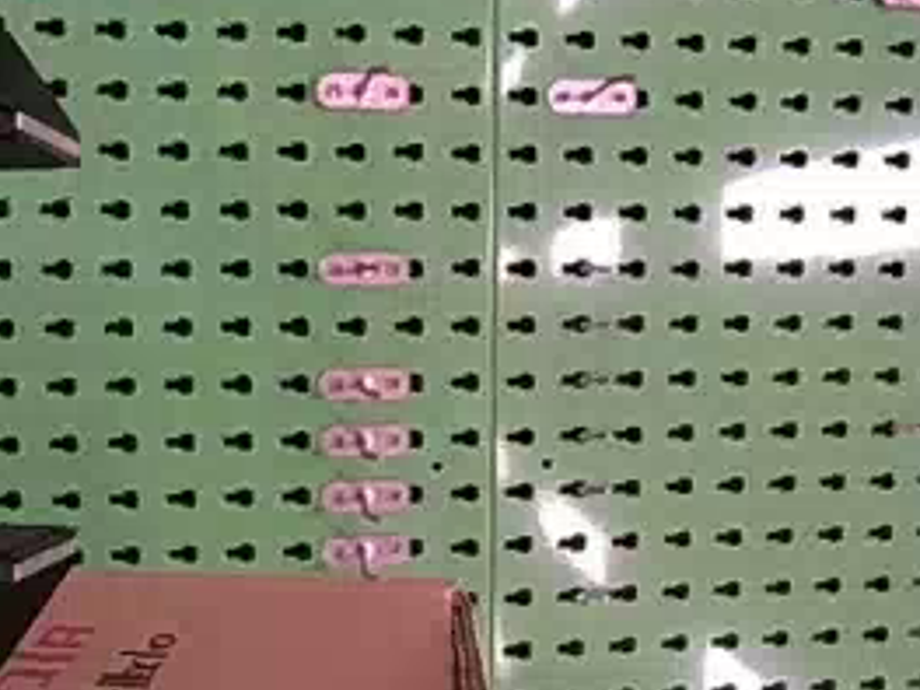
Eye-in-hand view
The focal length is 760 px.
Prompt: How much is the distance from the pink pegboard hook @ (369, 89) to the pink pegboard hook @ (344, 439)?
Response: They're about 11.4 in apart.

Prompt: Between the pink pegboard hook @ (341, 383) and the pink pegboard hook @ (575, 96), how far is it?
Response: I get 12.2 in.

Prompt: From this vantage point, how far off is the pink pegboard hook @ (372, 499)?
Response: Roughly 25.5 in from the viewpoint.

